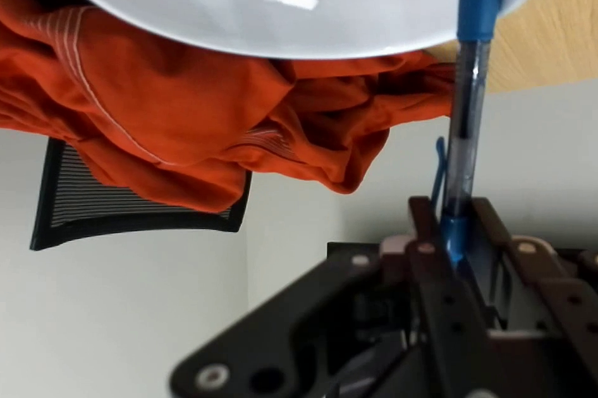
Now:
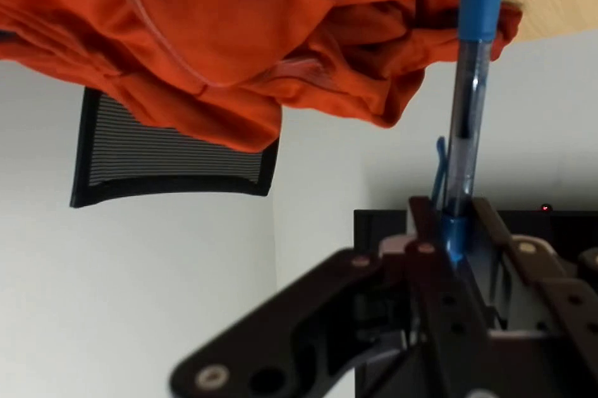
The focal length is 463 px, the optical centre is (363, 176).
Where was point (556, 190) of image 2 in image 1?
[527, 226]
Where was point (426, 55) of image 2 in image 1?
[389, 118]
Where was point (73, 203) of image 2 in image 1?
[33, 246]
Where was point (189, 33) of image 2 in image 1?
[144, 120]
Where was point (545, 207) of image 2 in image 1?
hidden
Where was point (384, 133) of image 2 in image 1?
hidden
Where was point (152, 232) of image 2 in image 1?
[121, 266]
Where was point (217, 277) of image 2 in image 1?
[188, 311]
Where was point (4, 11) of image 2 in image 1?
out of view
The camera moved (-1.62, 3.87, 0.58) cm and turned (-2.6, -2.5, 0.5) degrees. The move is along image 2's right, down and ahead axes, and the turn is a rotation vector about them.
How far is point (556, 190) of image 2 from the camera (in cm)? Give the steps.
In image 1: (527, 226)
Lens distortion: small
Without the rotation = (527, 226) rotated by (2.6, 2.5, -0.5) degrees = (550, 204)
Disparity in y = 204 - 190 = 14 px
Pixels from centre = 204 - 176 = 28 px
Depth = (focal length × move down - pixels from centre × move ahead) / disparity = (463 × 3.87 - 28 × 0.58) / 14 = (1791.81 - 16.24) / 14 = 1775.57 / 14 = 126.8 cm
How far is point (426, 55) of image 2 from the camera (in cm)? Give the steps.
In image 1: (389, 118)
Lens distortion: small
Without the rotation = (389, 118) rotated by (2.6, 2.5, -0.5) degrees = (409, 96)
Disparity in y = 96 - 55 = 41 px
Pixels from centre = 96 - 176 = -80 px
Depth = (focal length × move down - pixels from centre × move ahead) / disparity = (463 × 3.87 - (-80) × 0.58) / 41 = (1791.81 - (-46.4)) / 41 = 1838.21 / 41 = 44.8 cm
